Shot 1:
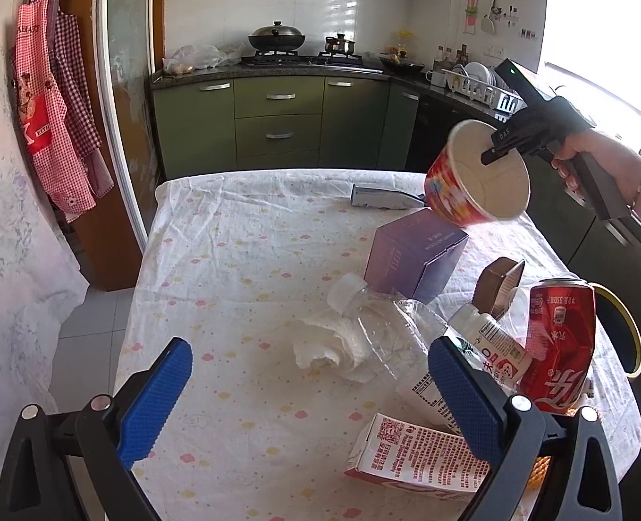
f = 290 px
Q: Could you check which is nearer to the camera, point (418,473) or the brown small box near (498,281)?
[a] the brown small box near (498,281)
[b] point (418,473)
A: b
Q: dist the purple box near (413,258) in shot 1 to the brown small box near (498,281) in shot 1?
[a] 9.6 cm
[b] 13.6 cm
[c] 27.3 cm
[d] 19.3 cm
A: a
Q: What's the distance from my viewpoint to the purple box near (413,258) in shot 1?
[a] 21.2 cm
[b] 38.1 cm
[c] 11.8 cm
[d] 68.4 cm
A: a
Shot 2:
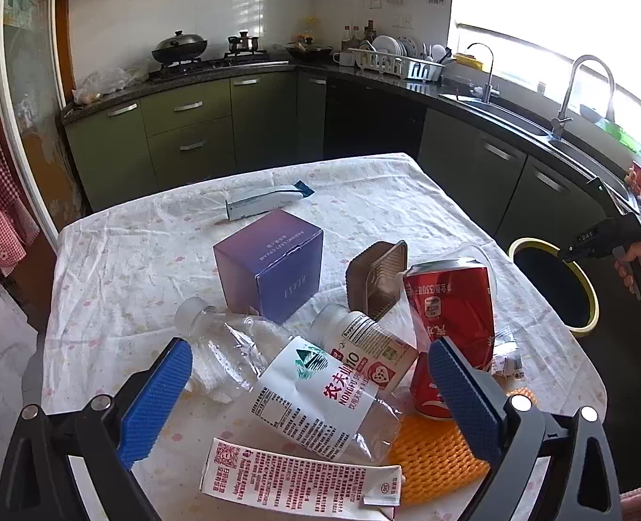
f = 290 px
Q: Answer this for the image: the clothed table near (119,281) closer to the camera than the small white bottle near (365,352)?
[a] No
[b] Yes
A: a
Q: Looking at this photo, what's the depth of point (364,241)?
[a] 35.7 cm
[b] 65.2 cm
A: a
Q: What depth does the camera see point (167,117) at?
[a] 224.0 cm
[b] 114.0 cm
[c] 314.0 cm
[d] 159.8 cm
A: b
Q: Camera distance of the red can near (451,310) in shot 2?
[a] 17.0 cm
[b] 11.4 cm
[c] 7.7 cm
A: a
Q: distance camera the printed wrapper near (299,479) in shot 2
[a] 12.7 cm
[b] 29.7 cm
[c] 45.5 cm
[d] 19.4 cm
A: a
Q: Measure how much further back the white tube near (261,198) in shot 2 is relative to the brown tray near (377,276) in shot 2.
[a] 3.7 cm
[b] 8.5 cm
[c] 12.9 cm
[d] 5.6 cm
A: c
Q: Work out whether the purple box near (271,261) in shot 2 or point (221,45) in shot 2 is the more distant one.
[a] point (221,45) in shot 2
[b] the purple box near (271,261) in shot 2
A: a
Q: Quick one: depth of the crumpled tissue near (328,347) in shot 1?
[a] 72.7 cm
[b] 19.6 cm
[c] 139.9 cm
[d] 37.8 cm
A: b
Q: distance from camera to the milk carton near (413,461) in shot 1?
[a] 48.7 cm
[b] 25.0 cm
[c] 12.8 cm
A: c
